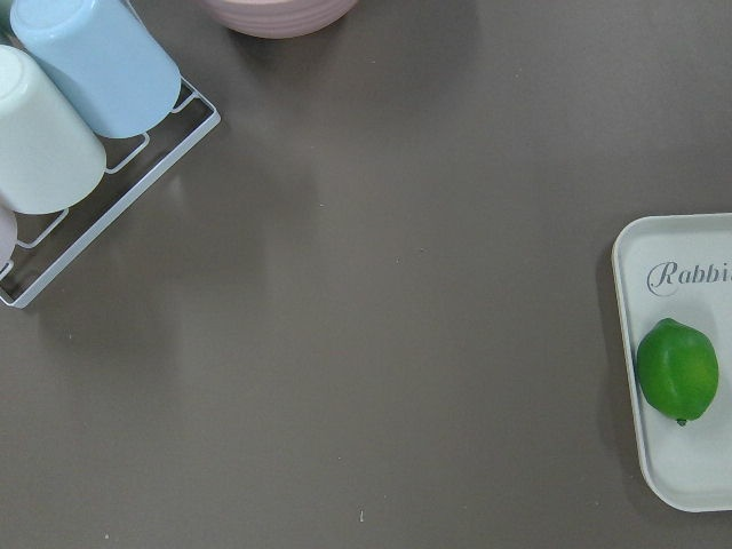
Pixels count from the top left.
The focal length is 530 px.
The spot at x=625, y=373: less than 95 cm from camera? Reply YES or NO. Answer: YES
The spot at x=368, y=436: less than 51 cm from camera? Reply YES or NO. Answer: YES
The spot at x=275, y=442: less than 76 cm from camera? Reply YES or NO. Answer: YES
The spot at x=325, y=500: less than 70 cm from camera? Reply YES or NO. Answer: YES
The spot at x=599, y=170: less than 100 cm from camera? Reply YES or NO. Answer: YES
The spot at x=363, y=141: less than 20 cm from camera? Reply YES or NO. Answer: NO
